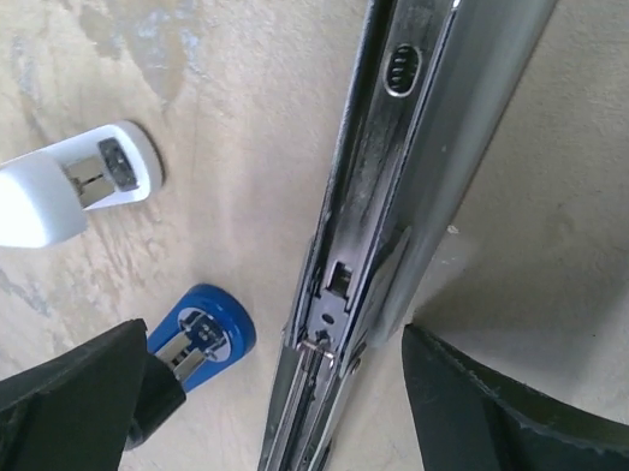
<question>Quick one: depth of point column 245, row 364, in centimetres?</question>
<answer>21.0 centimetres</answer>
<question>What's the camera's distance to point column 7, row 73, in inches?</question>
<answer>7.6 inches</answer>
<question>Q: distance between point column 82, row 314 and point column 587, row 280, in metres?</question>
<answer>0.256 metres</answer>
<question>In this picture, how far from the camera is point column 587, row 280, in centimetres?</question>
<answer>11.8 centimetres</answer>
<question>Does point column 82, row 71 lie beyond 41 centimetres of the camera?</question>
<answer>no</answer>
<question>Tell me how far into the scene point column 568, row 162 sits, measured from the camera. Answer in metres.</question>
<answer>0.108 metres</answer>
